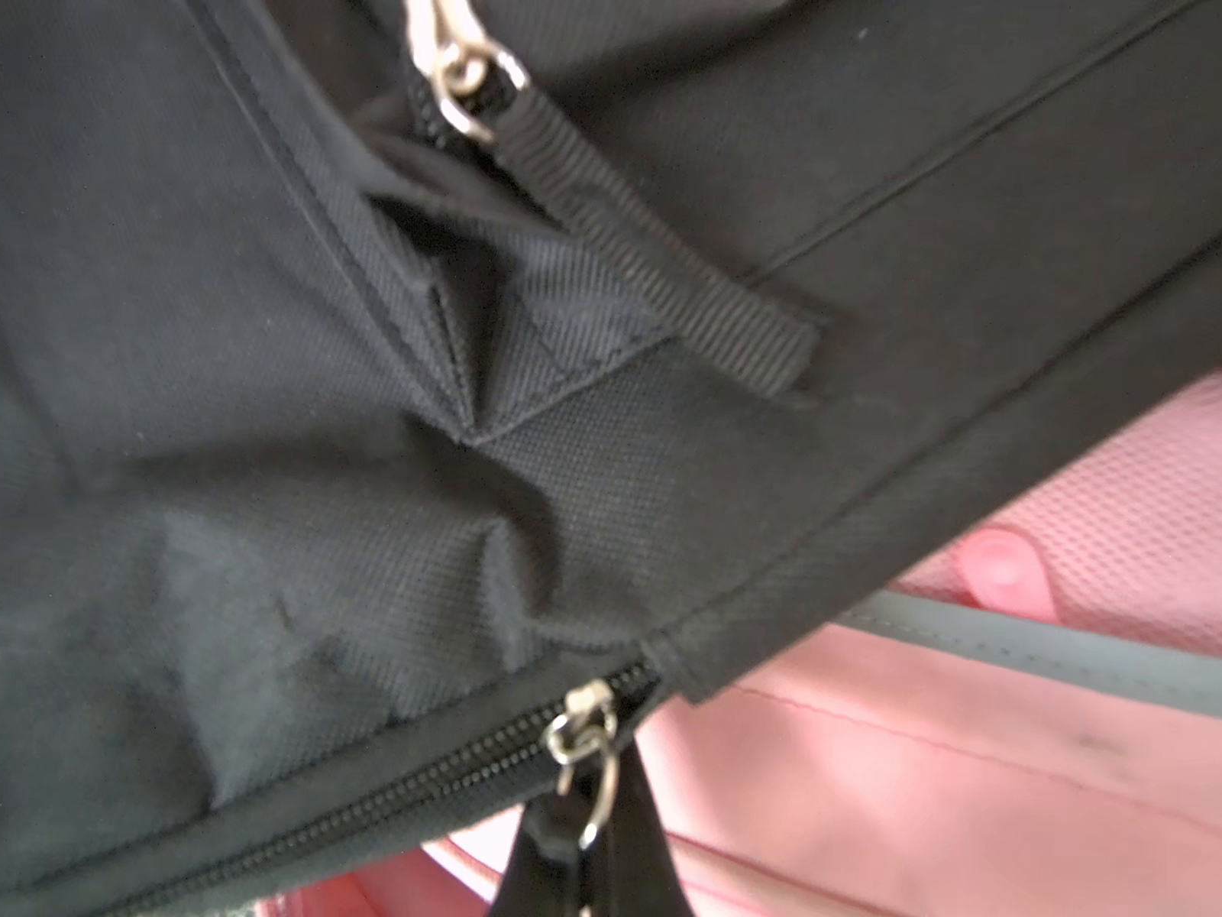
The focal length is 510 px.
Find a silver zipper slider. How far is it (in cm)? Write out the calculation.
Position in the image: (455, 52)
Edge pixels: (430, 85), (490, 37)
Size in the image = sqrt((490 - 430)^2 + (85 - 37)^2) = 77 px
Real size ≈ 1.0 cm
Distance = focal length * real size / size in the image = 510 * 1.0 / 77 = 6.6 cm
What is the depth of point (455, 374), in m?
0.076
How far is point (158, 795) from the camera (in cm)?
8.1
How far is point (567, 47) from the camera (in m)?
0.073
